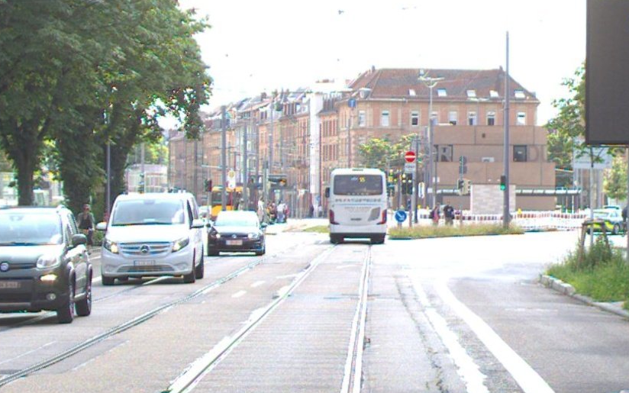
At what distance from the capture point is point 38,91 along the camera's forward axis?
7335cm

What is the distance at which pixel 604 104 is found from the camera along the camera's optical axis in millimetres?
58877

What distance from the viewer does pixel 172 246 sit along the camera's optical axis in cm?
5404

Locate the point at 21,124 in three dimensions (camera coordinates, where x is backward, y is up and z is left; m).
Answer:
(-72.27, 1.97, 8.05)

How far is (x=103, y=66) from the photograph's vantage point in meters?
75.0

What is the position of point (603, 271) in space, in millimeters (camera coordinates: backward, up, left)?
(-56265, -1595, -6236)

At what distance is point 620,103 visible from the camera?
51693 millimetres

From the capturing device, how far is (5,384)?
22.4m

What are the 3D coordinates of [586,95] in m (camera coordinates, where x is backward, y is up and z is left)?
(-58.79, 2.25, -6.13)

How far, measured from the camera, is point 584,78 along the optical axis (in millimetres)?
58645

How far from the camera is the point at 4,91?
71.0 metres

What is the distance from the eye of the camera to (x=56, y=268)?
3515 cm
